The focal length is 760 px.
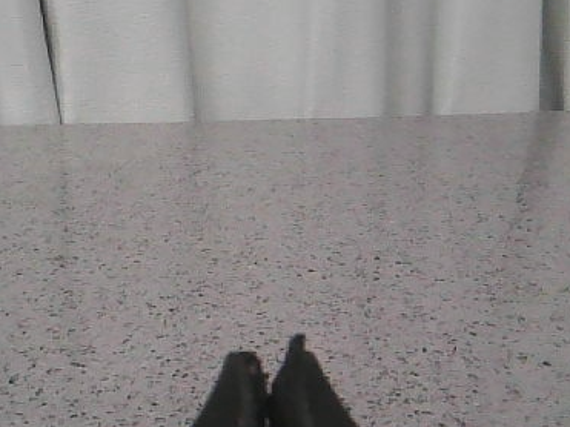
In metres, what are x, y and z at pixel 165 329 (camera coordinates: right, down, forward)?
(-0.050, 0.049, 0.319)

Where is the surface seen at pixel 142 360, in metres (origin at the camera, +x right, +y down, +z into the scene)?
(-0.056, 0.057, 0.297)

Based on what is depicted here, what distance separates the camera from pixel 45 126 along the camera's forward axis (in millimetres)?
586

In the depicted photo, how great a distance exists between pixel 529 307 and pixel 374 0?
322 millimetres

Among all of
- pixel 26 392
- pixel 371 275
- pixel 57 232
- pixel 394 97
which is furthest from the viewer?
pixel 394 97

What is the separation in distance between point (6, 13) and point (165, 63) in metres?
0.120

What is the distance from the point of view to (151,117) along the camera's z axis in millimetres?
602

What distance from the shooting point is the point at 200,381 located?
0.285 m

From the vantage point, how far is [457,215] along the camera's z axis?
17.19 inches

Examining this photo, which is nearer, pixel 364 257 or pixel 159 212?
pixel 364 257

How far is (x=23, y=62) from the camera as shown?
56.9 centimetres

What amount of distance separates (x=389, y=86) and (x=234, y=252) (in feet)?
0.972

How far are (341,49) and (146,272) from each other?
298 mm

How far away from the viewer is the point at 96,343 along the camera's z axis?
1.010 feet

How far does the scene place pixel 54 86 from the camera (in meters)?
0.588

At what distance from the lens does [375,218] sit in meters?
0.430

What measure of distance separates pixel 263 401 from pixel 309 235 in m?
0.313

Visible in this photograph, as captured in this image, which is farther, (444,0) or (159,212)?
(444,0)

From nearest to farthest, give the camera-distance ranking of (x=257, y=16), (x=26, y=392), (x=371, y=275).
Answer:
(x=26, y=392)
(x=371, y=275)
(x=257, y=16)

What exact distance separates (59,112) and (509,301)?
393 millimetres

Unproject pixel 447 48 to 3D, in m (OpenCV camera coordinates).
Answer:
(0.130, -0.132, 0.607)

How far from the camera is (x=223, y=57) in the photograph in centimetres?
60.9

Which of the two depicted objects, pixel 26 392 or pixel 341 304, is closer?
pixel 26 392
